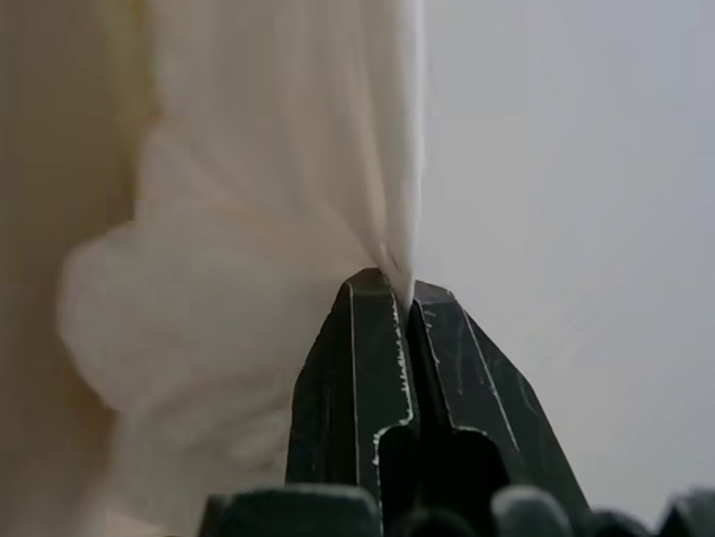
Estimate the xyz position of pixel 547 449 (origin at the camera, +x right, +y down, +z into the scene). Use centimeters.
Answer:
(2.2, 2.1, 5.9)

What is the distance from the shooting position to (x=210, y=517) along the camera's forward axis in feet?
0.156

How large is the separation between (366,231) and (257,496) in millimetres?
49

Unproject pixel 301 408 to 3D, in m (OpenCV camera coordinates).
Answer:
(-0.007, 0.018, 0.065)

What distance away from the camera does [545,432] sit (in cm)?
6.1

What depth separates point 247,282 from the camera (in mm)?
107

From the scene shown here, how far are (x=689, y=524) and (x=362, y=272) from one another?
4.9cm

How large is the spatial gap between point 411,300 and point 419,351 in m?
0.010

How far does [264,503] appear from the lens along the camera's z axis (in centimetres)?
4.9

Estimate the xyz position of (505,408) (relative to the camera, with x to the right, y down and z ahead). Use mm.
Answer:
(18, 17, 62)

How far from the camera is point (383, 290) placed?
0.078 metres

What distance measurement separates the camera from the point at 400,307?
0.077 m

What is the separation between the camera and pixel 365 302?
7.6cm

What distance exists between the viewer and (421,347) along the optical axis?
0.070 meters

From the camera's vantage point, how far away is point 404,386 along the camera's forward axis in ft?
0.204

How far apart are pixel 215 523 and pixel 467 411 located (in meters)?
0.030
